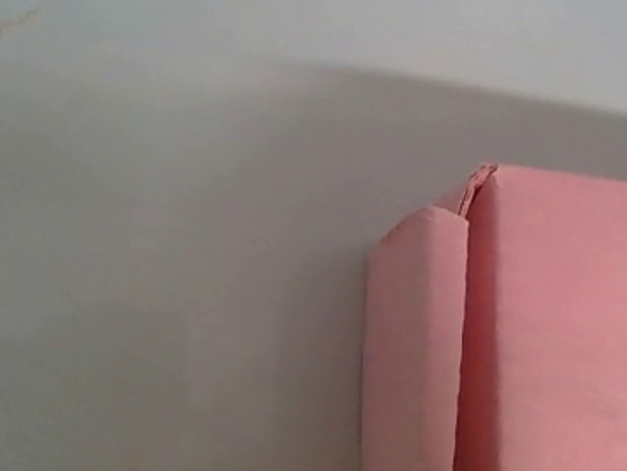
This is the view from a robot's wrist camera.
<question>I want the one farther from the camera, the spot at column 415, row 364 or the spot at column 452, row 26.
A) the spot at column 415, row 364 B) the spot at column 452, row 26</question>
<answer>B)</answer>
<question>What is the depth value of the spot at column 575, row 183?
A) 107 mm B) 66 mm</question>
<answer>A)</answer>
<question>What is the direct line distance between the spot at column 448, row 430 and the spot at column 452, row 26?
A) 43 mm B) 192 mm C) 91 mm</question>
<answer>C)</answer>
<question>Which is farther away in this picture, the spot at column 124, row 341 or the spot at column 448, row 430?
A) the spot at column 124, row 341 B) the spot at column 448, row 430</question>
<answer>A)</answer>
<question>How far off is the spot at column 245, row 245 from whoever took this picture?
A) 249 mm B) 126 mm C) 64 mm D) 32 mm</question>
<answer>B)</answer>
